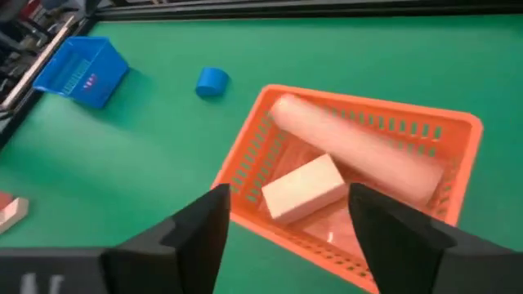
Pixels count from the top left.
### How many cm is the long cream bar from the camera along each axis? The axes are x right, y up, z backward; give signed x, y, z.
(7.1, 0.1, -19.2)

